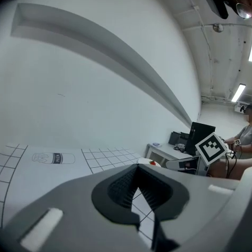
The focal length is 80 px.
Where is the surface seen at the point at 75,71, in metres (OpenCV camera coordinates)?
(-0.328, -0.339, 0.414)

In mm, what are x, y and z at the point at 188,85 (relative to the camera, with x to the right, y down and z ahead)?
(1190, -814, 1177)

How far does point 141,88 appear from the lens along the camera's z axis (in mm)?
745

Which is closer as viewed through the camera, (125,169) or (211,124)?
(125,169)

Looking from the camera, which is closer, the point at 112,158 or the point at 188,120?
the point at 112,158

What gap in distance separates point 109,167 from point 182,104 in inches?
54.77

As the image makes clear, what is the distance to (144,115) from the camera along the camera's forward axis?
2.806ft

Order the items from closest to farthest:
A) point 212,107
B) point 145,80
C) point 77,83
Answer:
point 77,83, point 145,80, point 212,107

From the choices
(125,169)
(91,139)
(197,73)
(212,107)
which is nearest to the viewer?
(125,169)

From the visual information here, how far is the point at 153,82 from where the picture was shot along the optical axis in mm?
794

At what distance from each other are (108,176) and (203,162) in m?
0.229

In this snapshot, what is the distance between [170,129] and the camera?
4.457 feet

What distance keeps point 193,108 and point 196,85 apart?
80.4 centimetres

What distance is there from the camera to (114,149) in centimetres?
59.8

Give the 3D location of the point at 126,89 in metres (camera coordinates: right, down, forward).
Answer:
(0.001, -0.318, 0.657)

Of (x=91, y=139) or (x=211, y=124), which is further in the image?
(x=211, y=124)

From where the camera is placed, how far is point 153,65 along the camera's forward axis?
56.2 cm

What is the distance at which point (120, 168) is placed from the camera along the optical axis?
97mm

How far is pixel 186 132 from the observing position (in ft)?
7.342

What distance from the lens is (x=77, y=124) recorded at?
50.9 centimetres

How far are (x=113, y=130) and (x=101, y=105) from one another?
0.752ft

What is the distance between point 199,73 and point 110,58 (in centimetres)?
294.8

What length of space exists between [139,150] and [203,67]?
2.918 m
